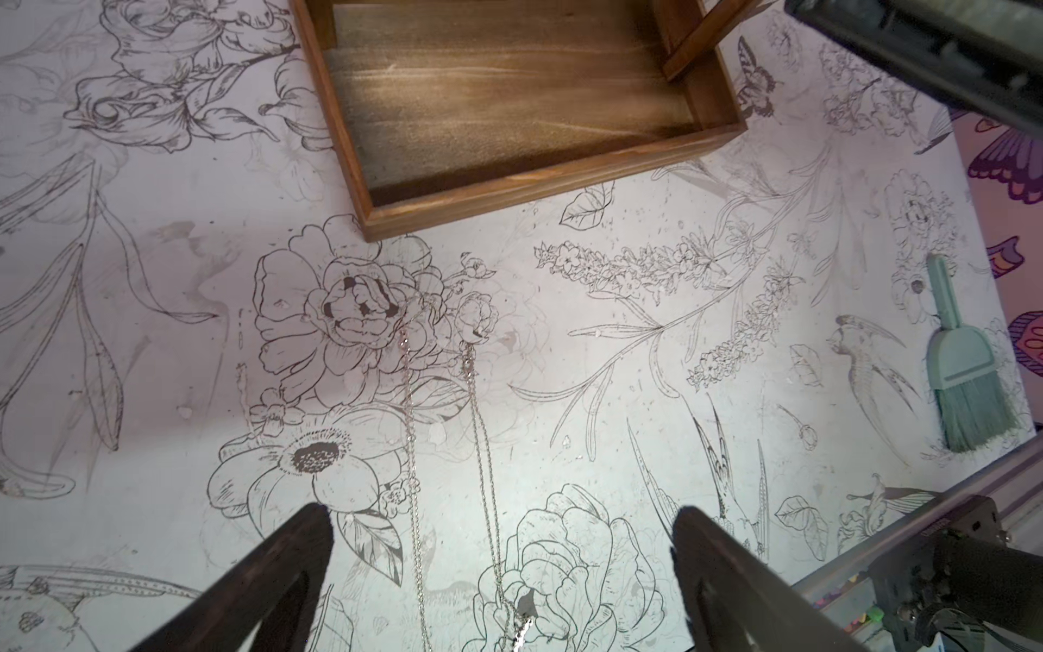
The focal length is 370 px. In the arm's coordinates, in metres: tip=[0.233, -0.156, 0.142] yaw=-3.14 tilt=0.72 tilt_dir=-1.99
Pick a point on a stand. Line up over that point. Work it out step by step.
Stand: at (509, 191)
Spot straight below the gripper: (430, 447)
Gap right in the image ~ 0.036 m
Gap up in the image ~ 0.143 m
Image right, in the arm's axes = (cos(yaw), sin(yaw)) = (cos(-3.14), sin(-3.14)) = (-1.000, -0.002)
Image up, in the arm's axes = (-sin(yaw), cos(yaw)) = (0.002, -1.000)
Move = gap right * image right + gap up * image up = 0.036 * (-1.000, -0.002) + 0.143 * (0.002, -1.000) = (-0.036, -0.143) m
Target = tip + move = (0.233, -0.156) + (-0.036, -0.143) = (0.197, -0.299) m
Distance to move = sqrt((-0.036)**2 + (-0.143)**2) = 0.147 m
Lined up already (within 0.02 m)? 0.147 >= 0.02, so no
